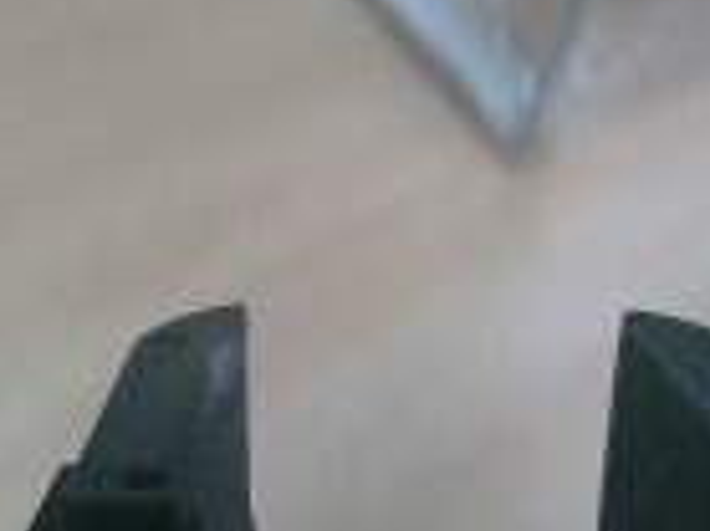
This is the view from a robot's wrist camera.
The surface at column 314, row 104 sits 0.223 metres from the camera.
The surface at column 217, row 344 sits 0.103 metres from the camera.
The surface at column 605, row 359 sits 0.188 metres from the camera.
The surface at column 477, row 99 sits 0.226 metres from the camera.
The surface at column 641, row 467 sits 0.101 metres from the camera.
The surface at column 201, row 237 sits 0.203 metres from the camera.
